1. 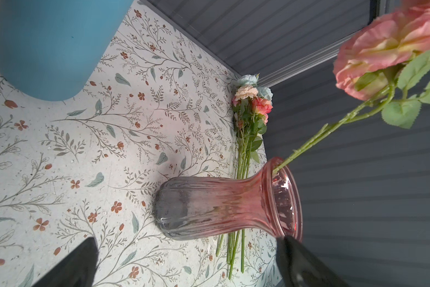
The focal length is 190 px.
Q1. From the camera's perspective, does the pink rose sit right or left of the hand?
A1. right

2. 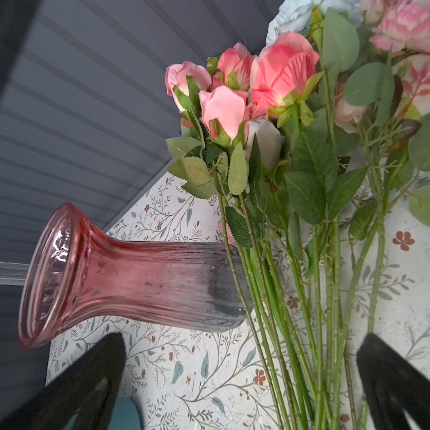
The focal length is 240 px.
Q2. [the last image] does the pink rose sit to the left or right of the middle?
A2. right

